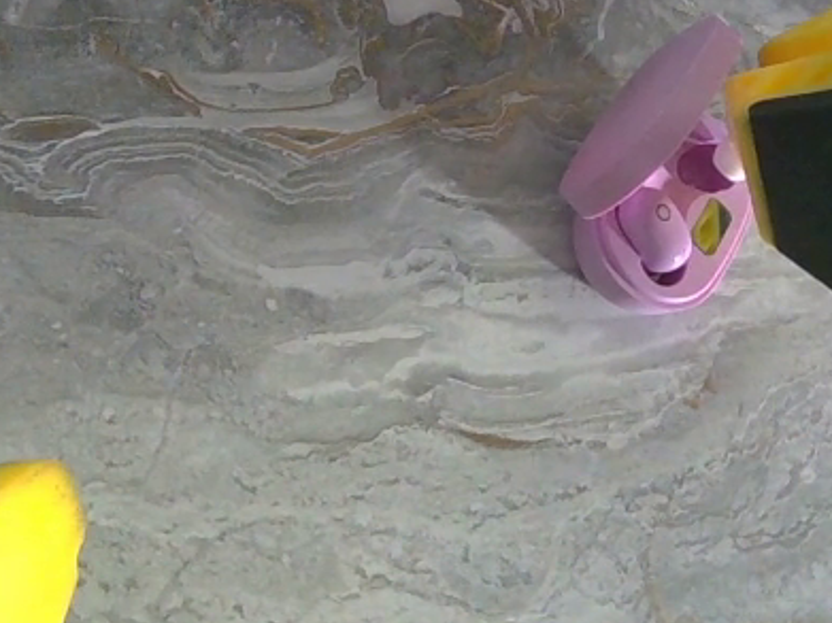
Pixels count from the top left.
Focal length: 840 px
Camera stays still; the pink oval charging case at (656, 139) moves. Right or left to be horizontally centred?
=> left
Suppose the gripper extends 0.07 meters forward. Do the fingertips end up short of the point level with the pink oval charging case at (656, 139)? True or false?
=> true
